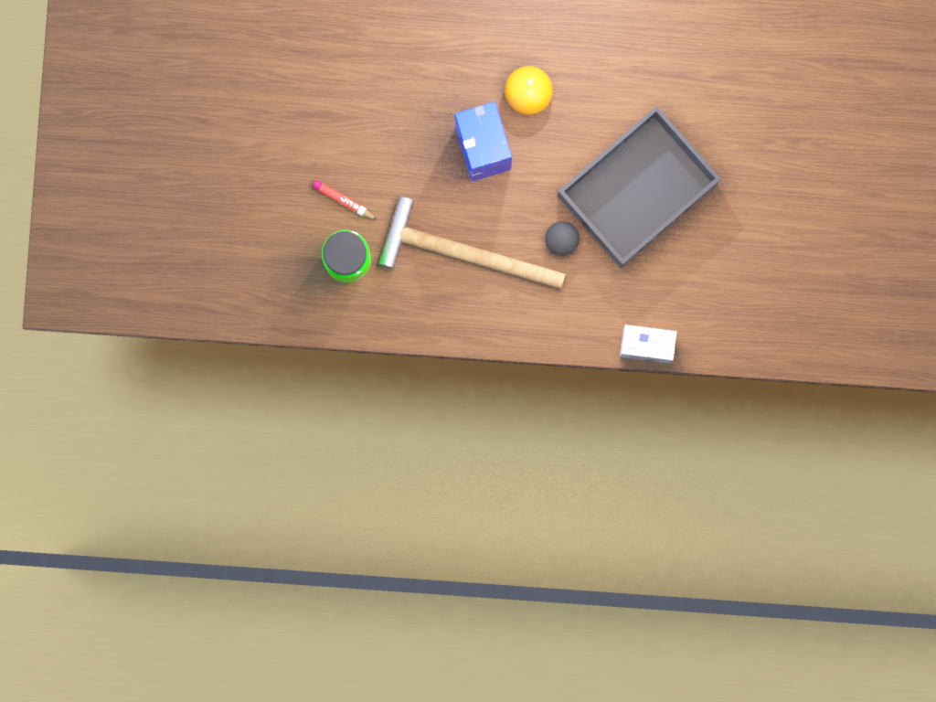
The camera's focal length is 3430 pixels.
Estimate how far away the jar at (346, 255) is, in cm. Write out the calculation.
Physical size ≈ 8.1 cm
Edges: (335, 233), (358, 279)
Size in the image = √((358 - 335)² + (279 - 233)²) = 51 px
Depth = focal length · physical size / size in the image = 3430 · 8.1 / 51 = 544.8 cm
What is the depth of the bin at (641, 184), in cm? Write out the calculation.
Physical size ≈ 21.2 cm
Edges: (588, 230), (689, 143)
Size in the image = √((689 - 588)² + (230 - 143)²) = 133 px
Depth = focal length · physical size / size in the image = 3430 · 21.2 / 133 = 546.7 cm
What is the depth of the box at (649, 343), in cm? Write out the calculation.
Physical size ≈ 8.2 cm
Edges: (621, 340), (674, 347)
Size in the image = √((674 - 621)² + (347 - 340)²) = 53 px
Depth = focal length · physical size / size in the image = 3430 · 8.2 / 53 = 530.7 cm
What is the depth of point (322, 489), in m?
6.13
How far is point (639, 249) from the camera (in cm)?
532.1
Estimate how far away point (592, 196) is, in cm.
539.1
